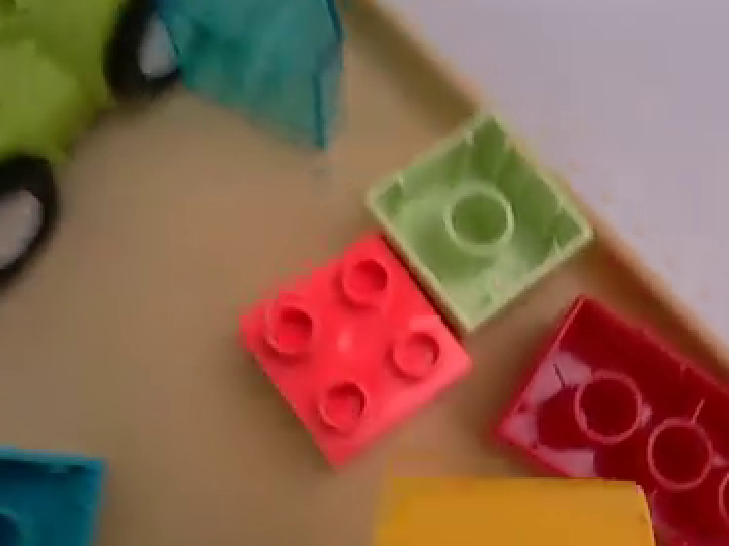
Work out how far the longer red block @ (673, 443) is from the camera's viewpoint. Tell me briefly.
Answer: Estimated at 14.5 centimetres.
Using depth, how far is the pinkish-red four-stud block @ (355, 346) from the longer red block @ (673, 443)? Tell me briefly.
Answer: I'd say 6.4 centimetres.
I want to know how far the small light-green block @ (480, 221) is from the camera. Tell me briefly.
Answer: Roughly 15.8 centimetres from the viewpoint.
Range to the pinkish-red four-stud block @ (355, 346)? Tell me briefly.
Answer: It's about 14.6 centimetres away.
